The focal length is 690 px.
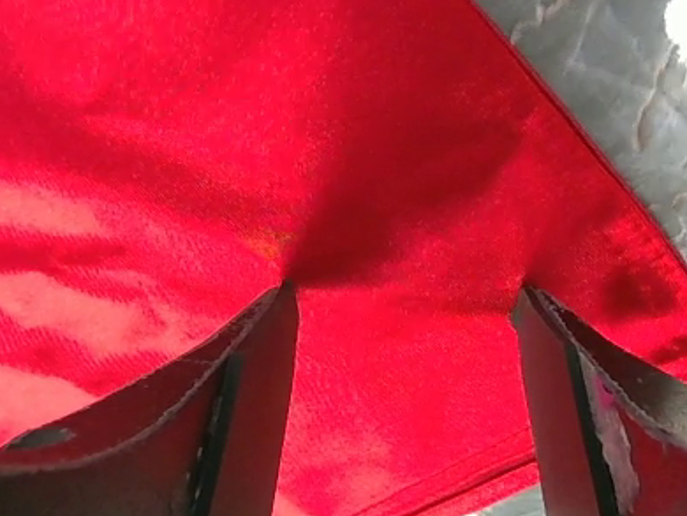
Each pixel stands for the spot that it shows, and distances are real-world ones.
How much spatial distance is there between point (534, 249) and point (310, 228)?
0.05 m

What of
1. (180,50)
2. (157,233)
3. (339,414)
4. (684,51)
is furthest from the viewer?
(339,414)

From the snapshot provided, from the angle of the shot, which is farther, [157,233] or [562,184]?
[157,233]

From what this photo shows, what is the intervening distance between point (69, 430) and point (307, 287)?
0.08m

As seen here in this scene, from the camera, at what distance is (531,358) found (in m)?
0.14

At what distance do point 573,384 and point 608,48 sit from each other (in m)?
0.06

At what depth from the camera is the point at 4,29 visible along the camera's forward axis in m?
0.14

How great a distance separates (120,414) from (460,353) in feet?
0.31

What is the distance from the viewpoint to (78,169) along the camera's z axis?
0.508 feet

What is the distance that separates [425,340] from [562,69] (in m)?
0.07

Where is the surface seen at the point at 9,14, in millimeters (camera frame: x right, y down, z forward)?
(-64, -47, 135)

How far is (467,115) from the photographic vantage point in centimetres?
12.6

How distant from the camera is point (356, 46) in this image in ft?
0.40

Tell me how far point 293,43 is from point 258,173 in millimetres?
30

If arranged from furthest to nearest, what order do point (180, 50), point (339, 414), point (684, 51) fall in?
point (339, 414) > point (180, 50) > point (684, 51)

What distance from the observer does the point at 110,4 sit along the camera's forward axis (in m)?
0.13

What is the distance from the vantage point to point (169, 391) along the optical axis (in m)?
0.09

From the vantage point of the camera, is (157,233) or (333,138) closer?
(333,138)

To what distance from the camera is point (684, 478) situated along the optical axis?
2.32 inches

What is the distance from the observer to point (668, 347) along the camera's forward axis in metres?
0.15

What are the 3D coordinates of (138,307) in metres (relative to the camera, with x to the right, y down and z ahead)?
(-0.050, 0.012, 0.178)

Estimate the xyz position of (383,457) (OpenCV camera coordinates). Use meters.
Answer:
(0.011, 0.054, 0.192)
